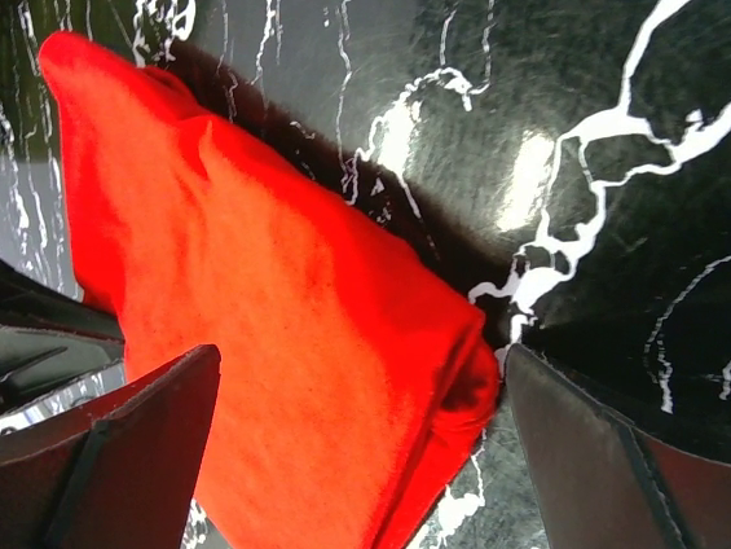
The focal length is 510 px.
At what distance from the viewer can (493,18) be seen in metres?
0.130

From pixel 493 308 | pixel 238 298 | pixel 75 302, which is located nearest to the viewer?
pixel 493 308

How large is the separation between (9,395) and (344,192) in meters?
0.257

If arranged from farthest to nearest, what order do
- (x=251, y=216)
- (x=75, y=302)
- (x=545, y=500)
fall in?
(x=75, y=302)
(x=251, y=216)
(x=545, y=500)

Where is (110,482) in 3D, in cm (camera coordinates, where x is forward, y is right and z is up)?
(8.5, -4.4, -3.6)

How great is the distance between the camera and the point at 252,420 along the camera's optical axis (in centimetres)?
22.2

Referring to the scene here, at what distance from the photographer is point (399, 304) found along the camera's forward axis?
151mm

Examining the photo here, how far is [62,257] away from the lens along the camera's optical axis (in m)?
0.428

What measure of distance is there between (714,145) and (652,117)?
0.046ft

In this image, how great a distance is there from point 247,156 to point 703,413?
0.156m

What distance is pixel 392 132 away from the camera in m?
0.161

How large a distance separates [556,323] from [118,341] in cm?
26.5

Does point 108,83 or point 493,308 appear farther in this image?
point 108,83

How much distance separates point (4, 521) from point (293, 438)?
15.3 centimetres

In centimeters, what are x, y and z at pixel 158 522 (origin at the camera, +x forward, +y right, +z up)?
(10.4, -4.3, -5.2)

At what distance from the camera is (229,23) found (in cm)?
20.1

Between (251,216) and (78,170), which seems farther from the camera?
(78,170)

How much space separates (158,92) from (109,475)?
6.68 inches

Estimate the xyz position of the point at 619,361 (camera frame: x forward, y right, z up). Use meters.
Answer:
(0.131, 0.066, -0.023)

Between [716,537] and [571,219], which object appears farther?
[571,219]

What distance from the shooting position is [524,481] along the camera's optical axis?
0.161 metres

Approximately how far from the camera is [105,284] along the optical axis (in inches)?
11.50

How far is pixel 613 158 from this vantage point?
0.391 feet
